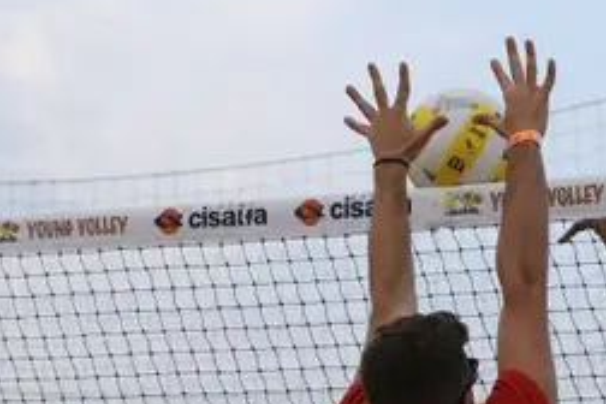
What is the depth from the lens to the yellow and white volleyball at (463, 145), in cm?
644.5
